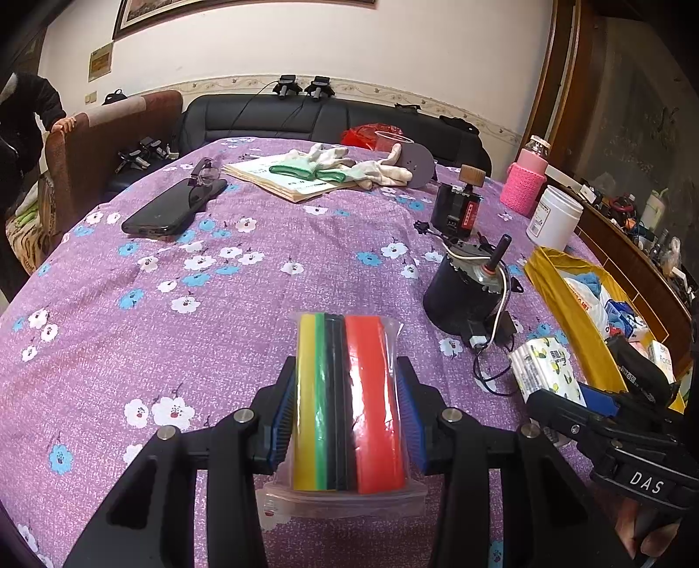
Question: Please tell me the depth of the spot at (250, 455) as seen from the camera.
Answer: 0.064 meters from the camera.

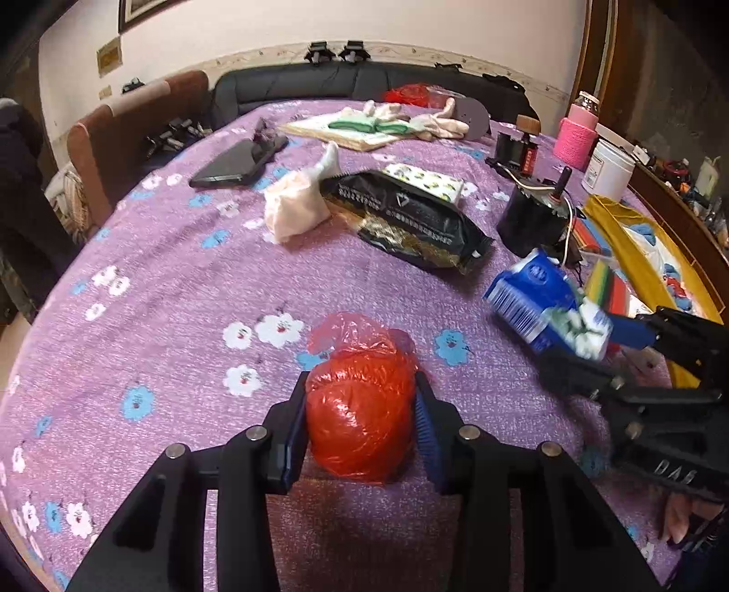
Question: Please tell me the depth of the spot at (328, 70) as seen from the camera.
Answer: 1.034 meters from the camera.

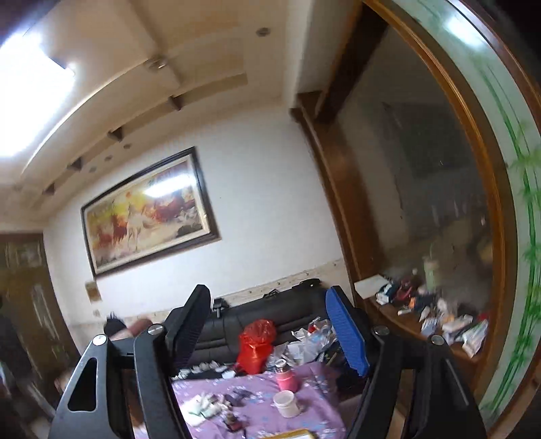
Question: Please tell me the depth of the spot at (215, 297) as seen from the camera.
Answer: 2.022 meters from the camera.

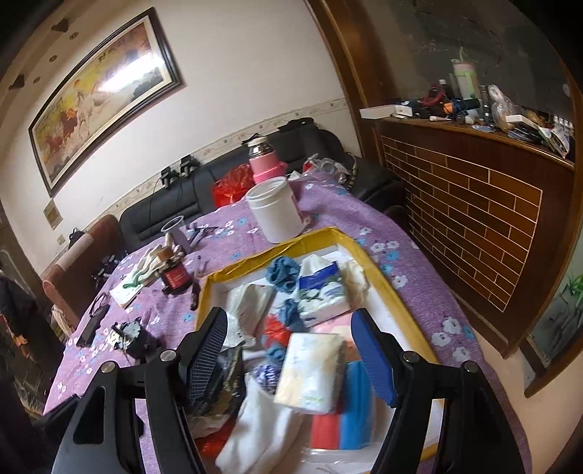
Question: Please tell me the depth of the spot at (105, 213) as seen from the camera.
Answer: 1.612 meters from the camera.

